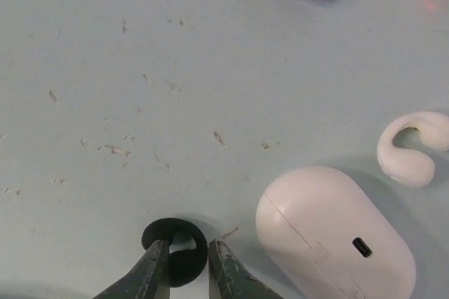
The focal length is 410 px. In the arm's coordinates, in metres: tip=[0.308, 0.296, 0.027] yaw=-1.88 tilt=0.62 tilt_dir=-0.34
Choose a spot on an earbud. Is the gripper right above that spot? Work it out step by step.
Earbud: pixel (407, 165)
Where the gripper would land: (187, 238)
Offset right in the image ~ 0.076 m
Offset up in the image ~ 0.031 m
Image right, in the arm's axes = (cos(yaw), sin(yaw)) = (cos(-1.88), sin(-1.88)) = (-0.304, -0.953)
Image up, in the arm's axes = (-sin(yaw), cos(yaw)) = (0.953, -0.304)
Move = offset right * image right + offset up * image up = 0.076 * (-0.304, -0.953) + 0.031 * (0.953, -0.304) = (0.006, -0.082) m
New position = tip + move = (0.308, 0.296) + (0.006, -0.082) = (0.314, 0.214) m
Length of the move = sqrt(0.006**2 + (-0.082)**2) = 0.082 m
Lined up (within 0.02 m)? 0.082 >= 0.02, so no
